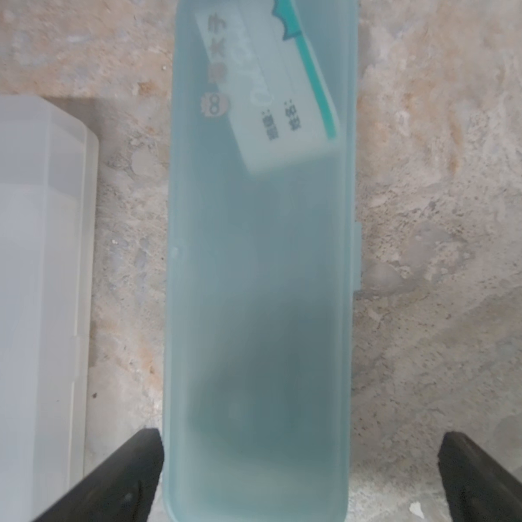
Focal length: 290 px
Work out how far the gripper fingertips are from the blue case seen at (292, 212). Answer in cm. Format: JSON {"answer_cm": 7.6}
